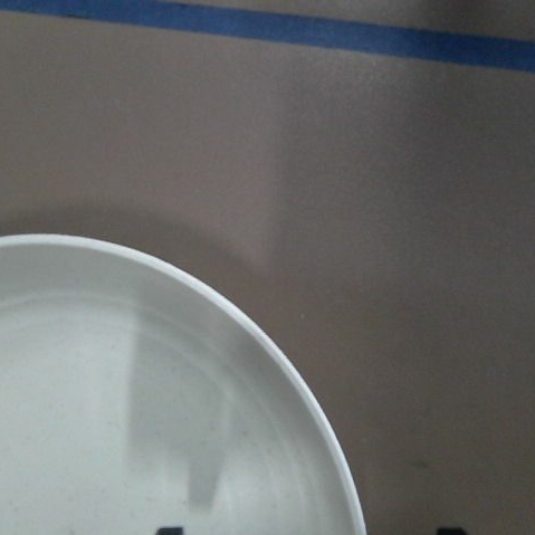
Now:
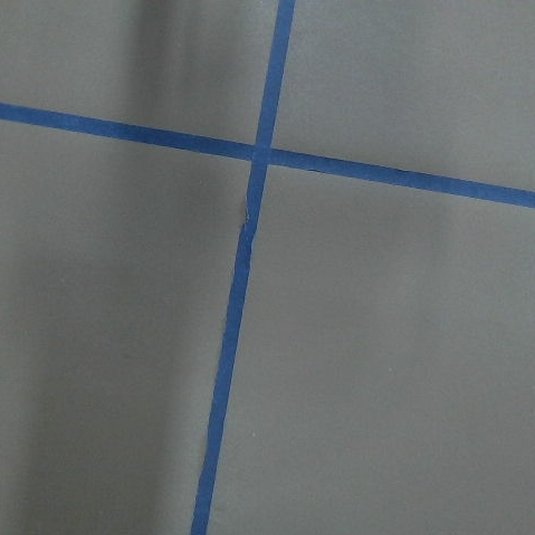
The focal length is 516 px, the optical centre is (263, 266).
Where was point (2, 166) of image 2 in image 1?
[198, 114]
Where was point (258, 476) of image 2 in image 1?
out of view
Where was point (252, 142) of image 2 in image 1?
out of view
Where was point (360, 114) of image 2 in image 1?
out of view
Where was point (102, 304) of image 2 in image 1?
[370, 363]
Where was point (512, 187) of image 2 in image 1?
out of view
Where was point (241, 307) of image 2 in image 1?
out of view
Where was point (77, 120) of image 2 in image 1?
[332, 26]
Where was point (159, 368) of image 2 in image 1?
[479, 492]
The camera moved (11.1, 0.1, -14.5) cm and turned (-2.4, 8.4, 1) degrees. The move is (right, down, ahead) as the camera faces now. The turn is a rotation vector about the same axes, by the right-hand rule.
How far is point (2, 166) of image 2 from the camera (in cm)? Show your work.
Match in image 1: (198, 114)
Lens distortion: small
With the camera's turn undone = (198, 114) rotated by (2.4, -8.4, -1) degrees = (115, 87)
Shift in x = 115 - 2 = 113 px
Pixels from centre = 115 - 263 = -148 px
Depth = (focal length * move right - pixels from centre * move ahead) / shift = (516 * 11.1 - (-148) * (-14.5)) / 113 = (5727.6 - 2146) / 113 = 3581.6 / 113 = 31.7 cm
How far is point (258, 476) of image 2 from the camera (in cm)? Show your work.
Match in image 1: out of view, so can't triangulate
Estimated depth ~ 32.5 cm
